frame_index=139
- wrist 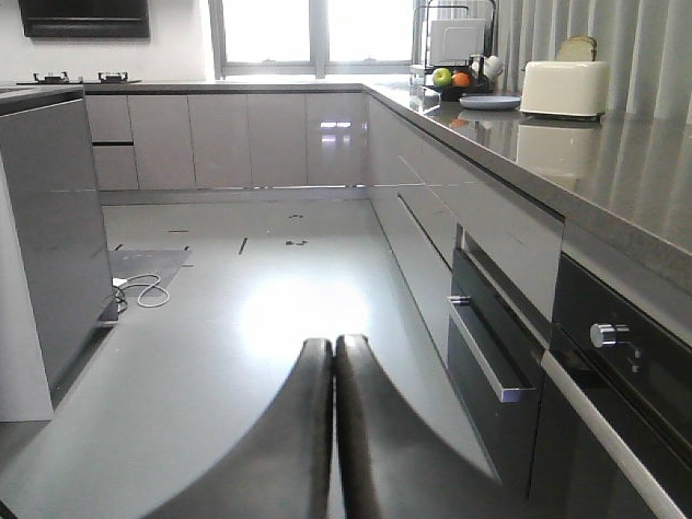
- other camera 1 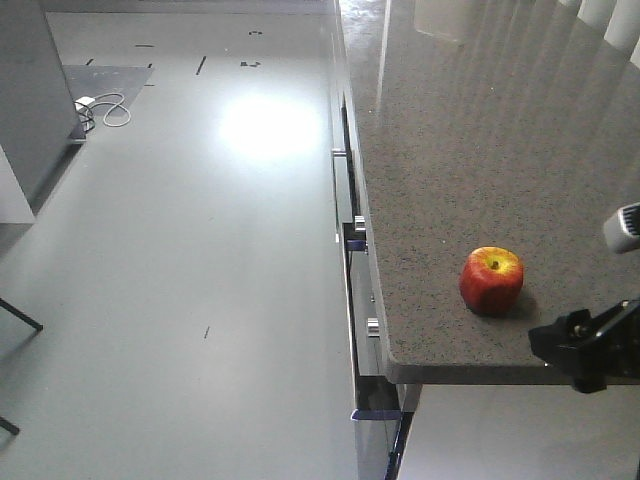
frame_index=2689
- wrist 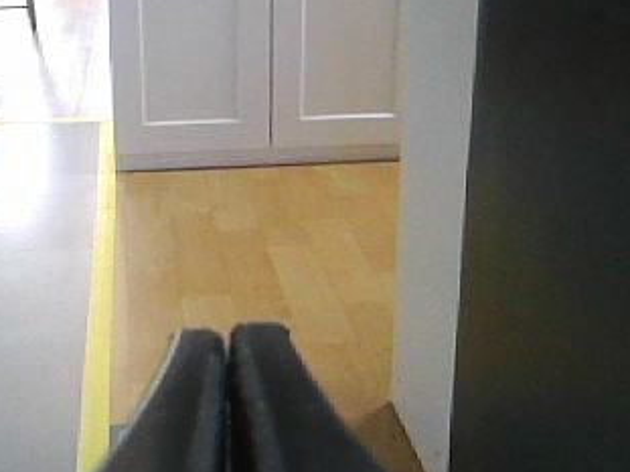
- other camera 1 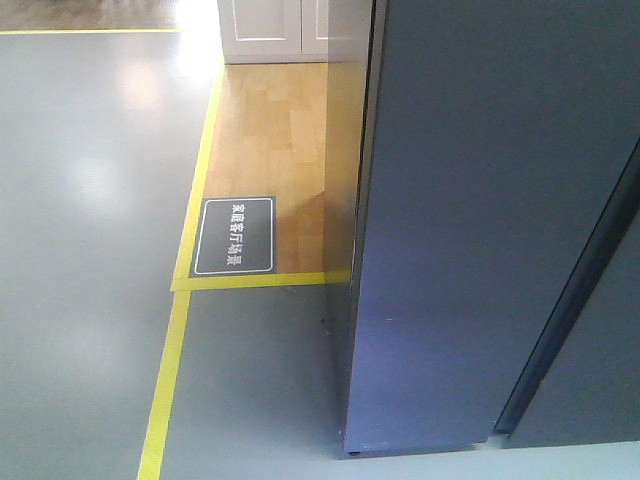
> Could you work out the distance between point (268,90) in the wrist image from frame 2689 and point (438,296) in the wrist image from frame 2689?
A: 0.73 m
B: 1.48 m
B
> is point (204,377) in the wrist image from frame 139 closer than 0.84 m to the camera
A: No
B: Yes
A
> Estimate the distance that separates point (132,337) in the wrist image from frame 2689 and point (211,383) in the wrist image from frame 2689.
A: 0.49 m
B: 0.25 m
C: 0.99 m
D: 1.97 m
D
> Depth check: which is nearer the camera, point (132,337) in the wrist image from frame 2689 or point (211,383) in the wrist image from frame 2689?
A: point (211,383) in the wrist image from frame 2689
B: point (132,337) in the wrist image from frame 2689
A
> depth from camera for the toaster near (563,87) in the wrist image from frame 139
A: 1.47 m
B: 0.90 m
A
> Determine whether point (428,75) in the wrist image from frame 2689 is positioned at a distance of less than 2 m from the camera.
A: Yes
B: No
A
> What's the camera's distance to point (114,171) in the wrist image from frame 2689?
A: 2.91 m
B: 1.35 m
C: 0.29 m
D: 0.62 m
A
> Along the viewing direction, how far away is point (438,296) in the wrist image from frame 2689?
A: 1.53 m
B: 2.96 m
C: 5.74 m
A
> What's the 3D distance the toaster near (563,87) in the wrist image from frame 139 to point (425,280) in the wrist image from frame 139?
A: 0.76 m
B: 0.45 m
A
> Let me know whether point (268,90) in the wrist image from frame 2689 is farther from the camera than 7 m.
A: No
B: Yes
A
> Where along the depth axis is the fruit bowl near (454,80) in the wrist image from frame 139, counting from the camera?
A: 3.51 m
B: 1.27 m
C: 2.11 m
C
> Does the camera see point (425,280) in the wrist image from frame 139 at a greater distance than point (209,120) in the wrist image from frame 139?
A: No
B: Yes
A
